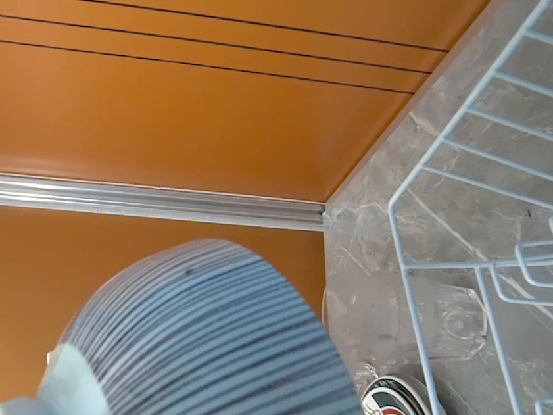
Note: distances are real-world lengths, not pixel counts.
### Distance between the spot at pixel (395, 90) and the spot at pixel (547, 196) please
289 millimeters.

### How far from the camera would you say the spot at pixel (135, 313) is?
92 millimeters.

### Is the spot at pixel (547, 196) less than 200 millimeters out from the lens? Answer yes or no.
No.

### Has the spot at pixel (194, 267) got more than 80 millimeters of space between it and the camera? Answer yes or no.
Yes.

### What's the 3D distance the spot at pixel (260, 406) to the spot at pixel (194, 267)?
34 millimeters.

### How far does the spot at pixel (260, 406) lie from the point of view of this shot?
81 millimeters.

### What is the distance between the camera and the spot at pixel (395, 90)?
633 millimeters.

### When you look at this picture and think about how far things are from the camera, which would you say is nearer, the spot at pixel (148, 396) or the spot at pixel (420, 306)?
The spot at pixel (148, 396).

